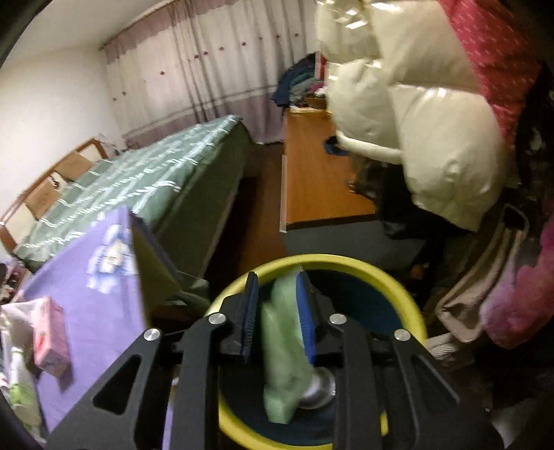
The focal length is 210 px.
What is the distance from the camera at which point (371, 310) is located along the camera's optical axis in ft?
0.765

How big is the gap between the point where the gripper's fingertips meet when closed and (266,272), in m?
0.129

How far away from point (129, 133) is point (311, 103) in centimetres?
282.8

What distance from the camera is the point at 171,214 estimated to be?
0.772m

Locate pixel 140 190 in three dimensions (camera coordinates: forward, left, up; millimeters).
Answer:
(894, 670, 177)

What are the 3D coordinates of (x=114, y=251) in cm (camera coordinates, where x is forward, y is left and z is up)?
(25.4, 24.3, -3.8)

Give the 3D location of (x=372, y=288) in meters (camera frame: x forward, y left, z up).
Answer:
(0.223, -0.114, -0.072)

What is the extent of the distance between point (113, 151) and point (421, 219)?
3587mm

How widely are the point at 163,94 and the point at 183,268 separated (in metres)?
2.754

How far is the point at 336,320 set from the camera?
7.7 cm

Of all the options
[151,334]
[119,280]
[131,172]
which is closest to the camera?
[151,334]

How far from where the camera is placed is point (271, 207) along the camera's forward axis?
164.2 cm

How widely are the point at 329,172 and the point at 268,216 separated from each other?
3.030 feet

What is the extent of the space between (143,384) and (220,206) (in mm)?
1189

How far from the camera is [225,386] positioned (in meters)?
0.185

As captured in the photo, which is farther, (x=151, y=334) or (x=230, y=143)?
(x=230, y=143)

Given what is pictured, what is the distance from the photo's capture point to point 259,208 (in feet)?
5.420

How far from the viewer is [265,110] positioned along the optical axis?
239.1cm

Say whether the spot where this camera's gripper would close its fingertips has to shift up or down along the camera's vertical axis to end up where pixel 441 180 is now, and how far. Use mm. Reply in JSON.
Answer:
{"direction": "up", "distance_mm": 74}

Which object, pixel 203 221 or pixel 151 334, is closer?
pixel 151 334

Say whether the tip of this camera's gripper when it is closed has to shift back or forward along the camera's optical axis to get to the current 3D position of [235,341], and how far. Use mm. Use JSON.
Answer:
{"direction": "back", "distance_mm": 59}

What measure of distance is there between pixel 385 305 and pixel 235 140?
1672 millimetres

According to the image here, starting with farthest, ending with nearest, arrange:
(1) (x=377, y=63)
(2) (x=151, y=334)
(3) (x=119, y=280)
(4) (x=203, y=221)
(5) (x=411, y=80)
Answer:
(4) (x=203, y=221)
(3) (x=119, y=280)
(1) (x=377, y=63)
(5) (x=411, y=80)
(2) (x=151, y=334)

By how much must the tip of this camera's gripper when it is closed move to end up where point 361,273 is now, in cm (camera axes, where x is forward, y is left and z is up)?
(10.0, -10.0, -1.8)

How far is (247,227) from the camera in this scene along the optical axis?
150.7cm

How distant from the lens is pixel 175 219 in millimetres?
786

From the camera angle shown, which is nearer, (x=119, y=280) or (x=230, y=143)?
(x=119, y=280)
